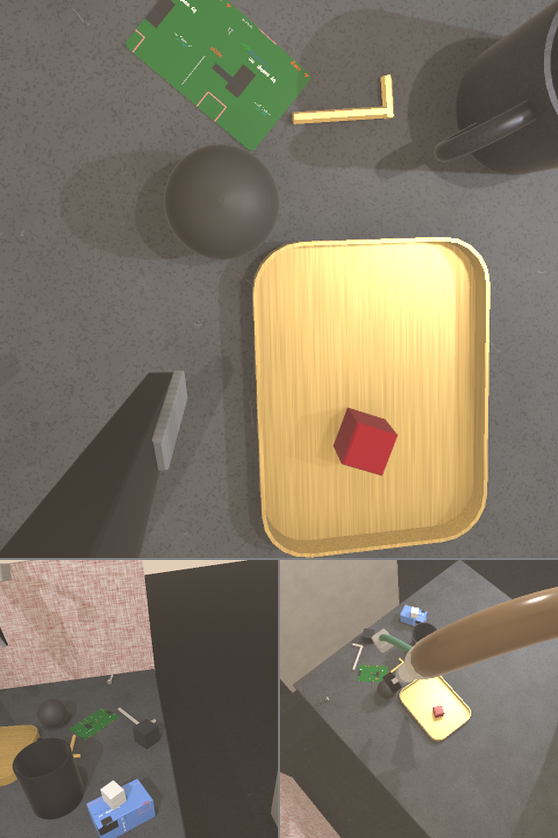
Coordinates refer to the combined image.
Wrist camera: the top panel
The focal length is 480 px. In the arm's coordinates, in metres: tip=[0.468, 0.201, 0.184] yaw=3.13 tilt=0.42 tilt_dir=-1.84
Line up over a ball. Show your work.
Ball: at (221, 201)
Going straight down, the gripper lands at: (294, 290)
Error right in the image ≈ -0.040 m
Error up in the image ≈ 0.047 m
Image right, in the arm's axes = (cos(yaw), sin(yaw)) = (cos(3.13), sin(3.13)) = (-1.000, 0.012)
Image up, in the arm's axes = (-sin(yaw), cos(yaw)) = (-0.012, -1.000)
Move = error right · image right + error up · image up = -0.040 · (-1.000, 0.012) + 0.047 · (-0.012, -1.000) = (0.039, -0.047) m
Goal = tip + move = (0.468, 0.201) + (0.039, -0.047) = (0.507, 0.154) m
Distance to move = √(0.039² + (-0.047)²) = 0.061 m
Lined up already (within 0.02 m)? 0.061 ≥ 0.02, so no
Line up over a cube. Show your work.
Cube: at (364, 442)
Going straight down, the gripper lands at: (294, 290)
Error right in the image ≈ 0.037 m
Error up in the image ≈ -0.081 m
Image right, in the arm's axes = (cos(yaw), sin(yaw)) = (cos(3.13), sin(3.13)) = (-1.000, 0.012)
Image up, in the arm's axes = (-sin(yaw), cos(yaw)) = (-0.012, -1.000)
Move = error right · image right + error up · image up = 0.037 · (-1.000, 0.012) + (-0.081) · (-0.012, -1.000) = (-0.036, 0.081) m
Goal = tip + move = (0.468, 0.201) + (-0.036, 0.081) = (0.432, 0.282) m
Distance to move = √((-0.036)² + 0.081²) = 0.089 m
Lined up already (within 0.02 m)? 0.089 ≥ 0.02, so no
